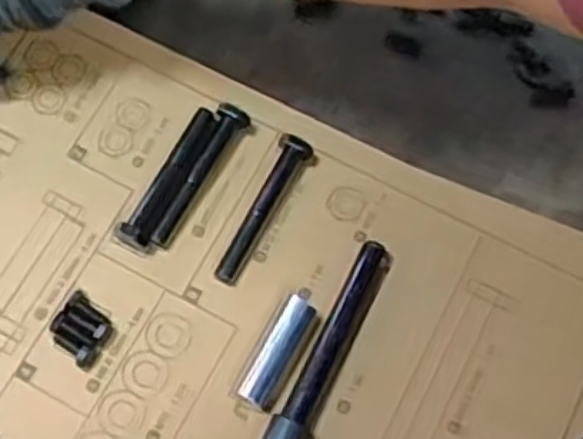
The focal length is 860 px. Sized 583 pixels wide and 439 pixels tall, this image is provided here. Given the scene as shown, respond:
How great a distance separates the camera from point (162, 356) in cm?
38.4

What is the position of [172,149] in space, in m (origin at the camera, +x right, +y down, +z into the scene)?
(-0.058, -0.034, 0.417)

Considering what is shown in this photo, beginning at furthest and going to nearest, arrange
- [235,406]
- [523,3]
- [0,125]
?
[0,125], [235,406], [523,3]

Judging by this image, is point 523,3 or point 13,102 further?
point 13,102

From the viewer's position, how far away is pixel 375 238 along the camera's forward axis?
406 millimetres

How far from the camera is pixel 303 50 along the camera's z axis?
0.454m

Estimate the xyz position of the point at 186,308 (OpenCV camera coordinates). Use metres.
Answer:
(-0.048, 0.040, 0.392)

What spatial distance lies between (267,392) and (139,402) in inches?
2.23

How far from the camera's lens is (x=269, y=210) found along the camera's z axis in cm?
41.0

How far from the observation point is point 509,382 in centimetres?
38.6

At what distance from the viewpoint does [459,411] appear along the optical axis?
38.2 centimetres

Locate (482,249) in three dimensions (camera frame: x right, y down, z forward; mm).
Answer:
(88, 14, 404)

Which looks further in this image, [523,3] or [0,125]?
[0,125]

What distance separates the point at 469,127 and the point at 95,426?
235 millimetres

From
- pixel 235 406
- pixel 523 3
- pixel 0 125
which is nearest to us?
pixel 523 3

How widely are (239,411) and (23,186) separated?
148 mm

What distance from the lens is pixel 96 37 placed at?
17.07 inches

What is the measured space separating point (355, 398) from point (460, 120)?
0.157 m

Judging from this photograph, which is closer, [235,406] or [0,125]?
[235,406]

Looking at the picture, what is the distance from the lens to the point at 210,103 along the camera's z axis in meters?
0.421

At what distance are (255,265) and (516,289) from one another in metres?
0.120

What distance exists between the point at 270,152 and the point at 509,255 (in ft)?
0.399

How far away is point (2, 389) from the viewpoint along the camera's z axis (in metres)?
0.376
